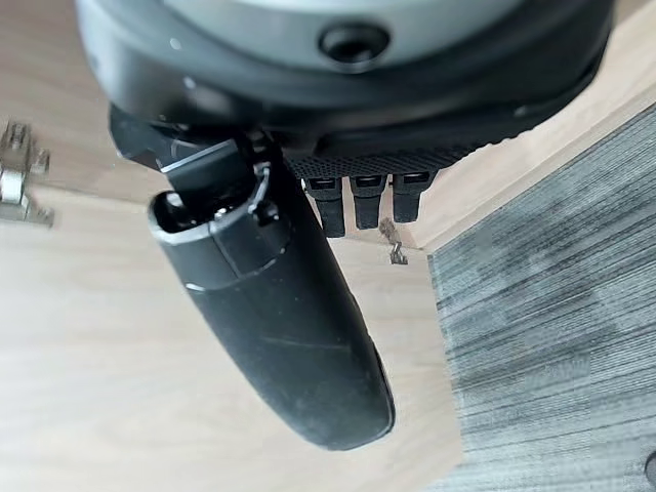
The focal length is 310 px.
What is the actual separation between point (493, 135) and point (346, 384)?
64 millimetres

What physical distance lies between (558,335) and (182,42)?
2.285 feet

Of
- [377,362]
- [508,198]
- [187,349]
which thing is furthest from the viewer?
[508,198]

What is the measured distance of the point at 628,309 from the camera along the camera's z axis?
0.489 meters

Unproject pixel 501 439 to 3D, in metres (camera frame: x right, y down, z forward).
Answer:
(0.351, 0.367, 0.622)

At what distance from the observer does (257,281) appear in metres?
0.060

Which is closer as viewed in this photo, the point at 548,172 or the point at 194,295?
the point at 194,295

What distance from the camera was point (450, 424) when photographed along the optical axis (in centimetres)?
56.1

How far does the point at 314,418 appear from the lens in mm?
79

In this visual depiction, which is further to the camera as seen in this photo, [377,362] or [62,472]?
[62,472]

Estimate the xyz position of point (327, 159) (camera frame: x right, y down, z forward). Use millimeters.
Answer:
(0, -24, 76)

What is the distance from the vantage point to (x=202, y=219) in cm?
6.2

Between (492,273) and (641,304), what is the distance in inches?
8.86

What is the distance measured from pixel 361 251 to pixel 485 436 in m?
0.480

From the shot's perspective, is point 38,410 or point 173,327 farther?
point 173,327

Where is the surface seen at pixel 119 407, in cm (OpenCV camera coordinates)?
(-18.7, 13.6, 27.9)

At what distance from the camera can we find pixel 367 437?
88 millimetres

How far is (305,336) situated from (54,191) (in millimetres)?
340

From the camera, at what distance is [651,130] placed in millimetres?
470

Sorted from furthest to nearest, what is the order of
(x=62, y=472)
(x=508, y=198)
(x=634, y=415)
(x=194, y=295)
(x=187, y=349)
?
(x=508, y=198)
(x=634, y=415)
(x=187, y=349)
(x=62, y=472)
(x=194, y=295)

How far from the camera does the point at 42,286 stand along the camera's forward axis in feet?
0.874

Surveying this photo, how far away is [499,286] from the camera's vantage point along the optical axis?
634 millimetres

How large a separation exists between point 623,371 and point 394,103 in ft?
2.201
